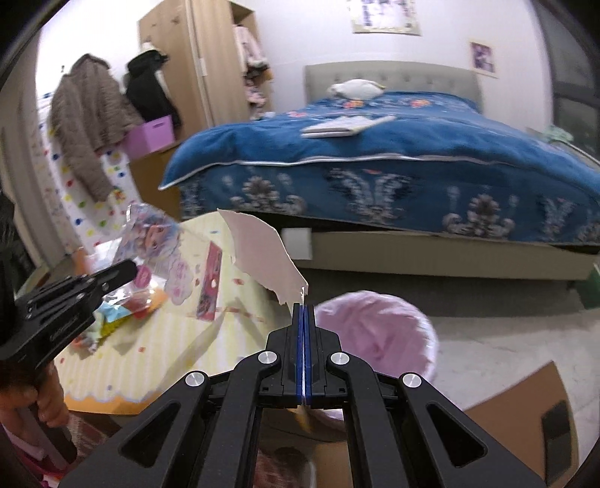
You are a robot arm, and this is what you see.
The camera is separated from pixel [336, 209] by 0.579 m.
The camera is separated from pixel [340, 111] by 1.539 m.
The camera sees pixel [457, 316] at a depth of 0.664 m.
Of pixel [241, 295] and pixel [147, 378], the more remote from the camera is pixel [241, 295].
Along the camera's viewing axis, pixel [189, 303] is 0.219 m out.
The real-world distance between pixel [457, 316] and pixel [340, 111] is approximately 1.617 m.
